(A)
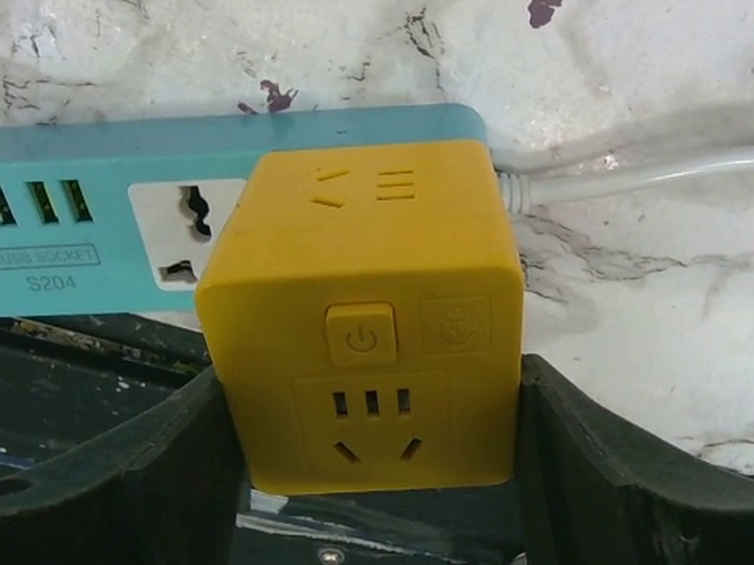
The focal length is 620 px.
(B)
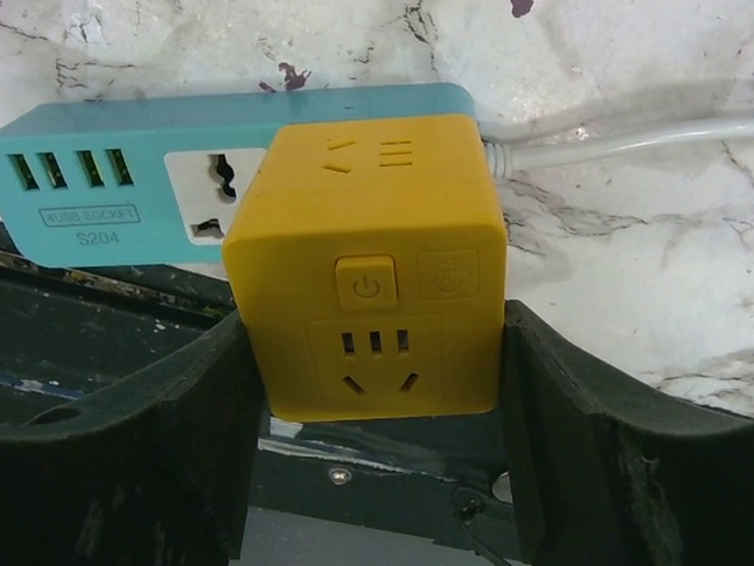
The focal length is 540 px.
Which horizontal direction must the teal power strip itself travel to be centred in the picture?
right
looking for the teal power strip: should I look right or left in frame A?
left
